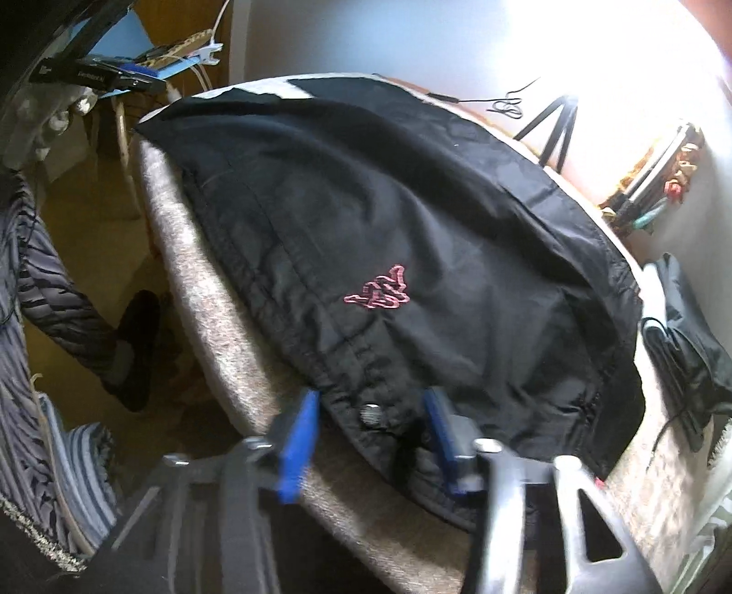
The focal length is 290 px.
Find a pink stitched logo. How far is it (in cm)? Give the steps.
Location: (377, 292)
Edge pixels: (371, 280), (389, 309)
Apparent span = √((389 - 371)² + (309 - 280)²) = 34 px
Real span ≈ 1.9 cm
Distance = focal length × real span / apparent span = 290 × 1.9 / 34 = 16.2 cm
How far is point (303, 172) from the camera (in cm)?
19.4
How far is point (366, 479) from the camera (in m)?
0.112
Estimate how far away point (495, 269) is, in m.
0.176
